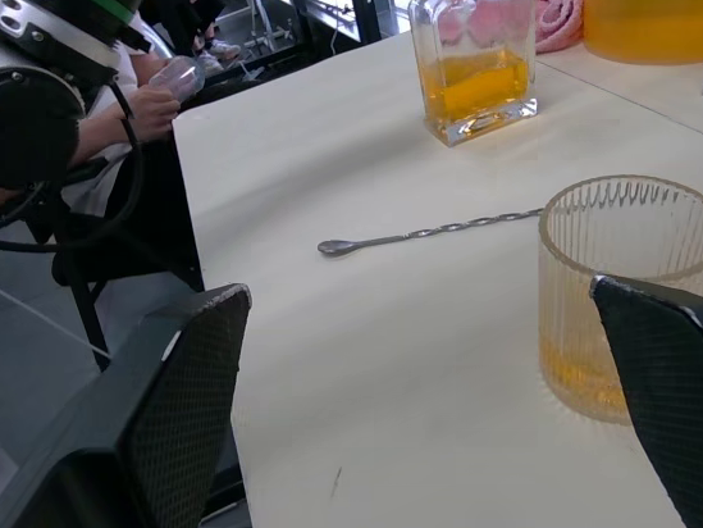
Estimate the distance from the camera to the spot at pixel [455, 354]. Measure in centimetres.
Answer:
27.5 cm.
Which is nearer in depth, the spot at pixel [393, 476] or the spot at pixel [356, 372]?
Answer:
The spot at pixel [393, 476].
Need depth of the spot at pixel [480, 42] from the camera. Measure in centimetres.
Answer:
40.3 cm.
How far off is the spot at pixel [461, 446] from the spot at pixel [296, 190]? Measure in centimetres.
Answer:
27.7 cm.
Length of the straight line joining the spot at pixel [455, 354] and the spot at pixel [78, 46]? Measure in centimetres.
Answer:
27.3 cm.
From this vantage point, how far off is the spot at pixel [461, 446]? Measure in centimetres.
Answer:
23.5 cm.
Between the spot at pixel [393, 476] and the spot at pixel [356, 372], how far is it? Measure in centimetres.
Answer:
6.4 cm.
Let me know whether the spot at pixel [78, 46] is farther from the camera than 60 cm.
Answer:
Nope.
